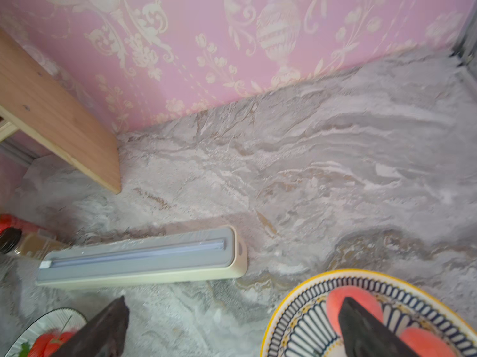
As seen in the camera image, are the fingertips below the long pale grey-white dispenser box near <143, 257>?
yes

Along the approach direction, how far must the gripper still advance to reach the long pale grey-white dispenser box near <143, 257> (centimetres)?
17.1 centimetres

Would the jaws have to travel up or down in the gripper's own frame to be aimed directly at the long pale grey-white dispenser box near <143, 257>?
down

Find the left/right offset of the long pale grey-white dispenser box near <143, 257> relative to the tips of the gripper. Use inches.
5.0 inches to the left

